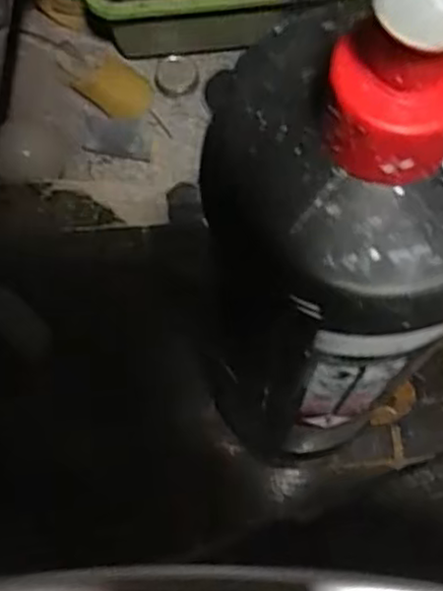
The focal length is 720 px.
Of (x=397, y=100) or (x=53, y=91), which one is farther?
(x=53, y=91)

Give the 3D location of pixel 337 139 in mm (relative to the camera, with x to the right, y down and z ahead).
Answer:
(24, -32, 152)

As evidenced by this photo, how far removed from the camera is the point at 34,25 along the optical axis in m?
0.682

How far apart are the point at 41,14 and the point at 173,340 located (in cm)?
41.1

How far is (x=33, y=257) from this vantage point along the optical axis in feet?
1.330

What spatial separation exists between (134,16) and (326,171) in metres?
0.483

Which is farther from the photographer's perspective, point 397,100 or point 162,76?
point 162,76

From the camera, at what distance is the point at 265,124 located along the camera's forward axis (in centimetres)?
16.6

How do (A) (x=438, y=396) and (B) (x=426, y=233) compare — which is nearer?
(B) (x=426, y=233)

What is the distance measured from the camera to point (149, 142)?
63.0 cm

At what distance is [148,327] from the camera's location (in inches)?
15.95

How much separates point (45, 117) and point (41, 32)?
0.289ft

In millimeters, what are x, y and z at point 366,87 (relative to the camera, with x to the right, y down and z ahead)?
(28, -39, 143)

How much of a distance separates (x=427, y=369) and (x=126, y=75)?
1.298ft

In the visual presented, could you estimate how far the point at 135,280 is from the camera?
0.405 meters

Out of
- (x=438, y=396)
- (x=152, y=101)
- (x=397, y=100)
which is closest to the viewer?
(x=397, y=100)

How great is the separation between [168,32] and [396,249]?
1.694 ft

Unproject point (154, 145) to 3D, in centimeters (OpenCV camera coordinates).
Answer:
(-5.8, -12.7, 63.3)

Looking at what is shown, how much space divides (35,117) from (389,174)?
54.9 cm

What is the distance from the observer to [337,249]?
15.5cm

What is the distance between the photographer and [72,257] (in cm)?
41.2

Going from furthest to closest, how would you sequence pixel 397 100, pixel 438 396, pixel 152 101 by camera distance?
pixel 152 101 > pixel 438 396 > pixel 397 100

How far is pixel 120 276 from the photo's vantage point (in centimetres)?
40.6
